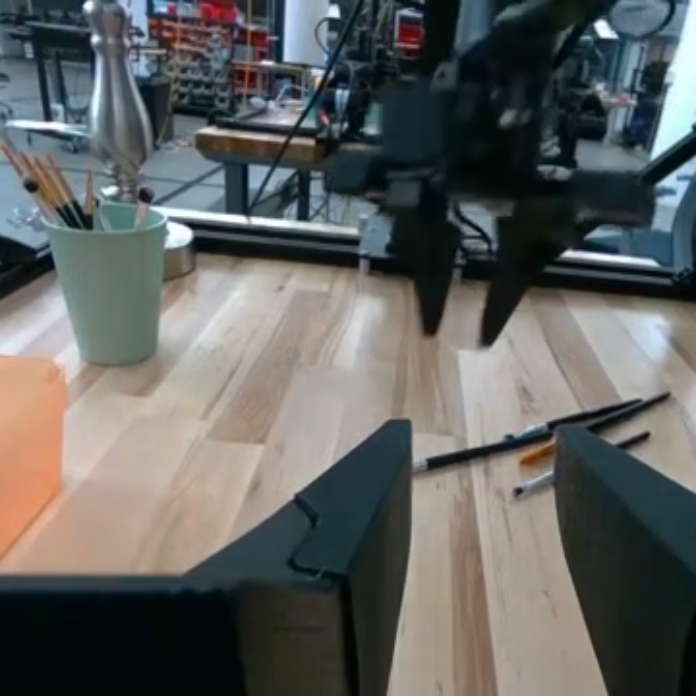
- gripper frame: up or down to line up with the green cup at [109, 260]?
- Down.
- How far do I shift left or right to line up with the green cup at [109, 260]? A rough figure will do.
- Left: 24 centimetres.
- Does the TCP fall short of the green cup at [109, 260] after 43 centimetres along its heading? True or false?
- False.
